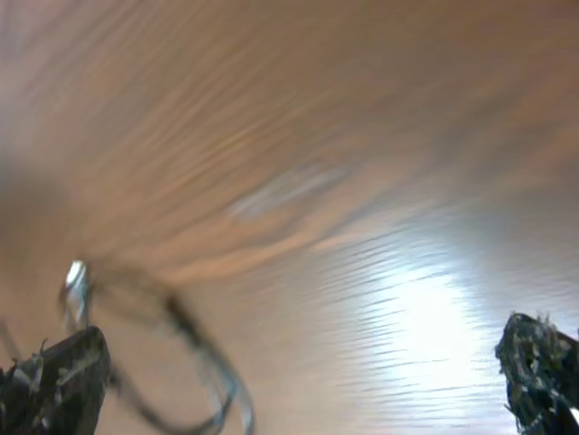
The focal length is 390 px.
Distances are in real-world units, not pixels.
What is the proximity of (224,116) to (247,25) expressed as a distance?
0.06 metres

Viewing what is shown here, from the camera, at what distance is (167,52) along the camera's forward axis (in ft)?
0.84

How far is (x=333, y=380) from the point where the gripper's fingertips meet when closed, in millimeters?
215

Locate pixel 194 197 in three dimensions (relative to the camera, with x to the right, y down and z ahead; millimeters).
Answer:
(-69, -15, 289)

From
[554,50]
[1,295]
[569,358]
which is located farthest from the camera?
[1,295]

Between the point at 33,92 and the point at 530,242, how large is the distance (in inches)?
15.20

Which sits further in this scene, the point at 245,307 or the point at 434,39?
the point at 245,307

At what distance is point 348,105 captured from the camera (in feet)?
0.70

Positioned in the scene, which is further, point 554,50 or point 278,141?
point 278,141

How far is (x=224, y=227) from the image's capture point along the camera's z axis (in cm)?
28.6

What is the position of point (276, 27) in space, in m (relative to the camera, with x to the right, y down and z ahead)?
(-0.007, -0.106, 0.216)

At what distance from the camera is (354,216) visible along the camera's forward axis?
235 mm

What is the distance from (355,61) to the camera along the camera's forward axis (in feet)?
0.67

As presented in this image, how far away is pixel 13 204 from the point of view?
0.41 meters

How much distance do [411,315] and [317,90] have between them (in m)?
0.15

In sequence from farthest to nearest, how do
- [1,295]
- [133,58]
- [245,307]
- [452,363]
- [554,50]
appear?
[1,295]
[245,307]
[133,58]
[452,363]
[554,50]

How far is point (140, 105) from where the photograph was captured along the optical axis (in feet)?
0.93

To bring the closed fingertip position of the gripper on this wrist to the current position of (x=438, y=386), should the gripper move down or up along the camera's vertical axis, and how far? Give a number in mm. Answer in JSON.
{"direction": "down", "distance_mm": 74}

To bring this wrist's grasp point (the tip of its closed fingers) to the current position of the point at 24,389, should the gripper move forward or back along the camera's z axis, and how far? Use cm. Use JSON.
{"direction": "back", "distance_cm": 2.7}

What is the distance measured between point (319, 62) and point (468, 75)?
77 mm

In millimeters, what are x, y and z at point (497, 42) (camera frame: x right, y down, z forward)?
(93, -78, 173)

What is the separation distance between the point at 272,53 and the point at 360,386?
0.23 metres

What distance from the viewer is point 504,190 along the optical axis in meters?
0.19

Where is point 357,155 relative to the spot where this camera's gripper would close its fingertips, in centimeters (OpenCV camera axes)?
(3.8, -7.0, 12.6)

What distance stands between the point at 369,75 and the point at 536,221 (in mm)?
111

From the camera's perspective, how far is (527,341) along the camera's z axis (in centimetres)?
8.4

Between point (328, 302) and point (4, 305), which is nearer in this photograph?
point (328, 302)
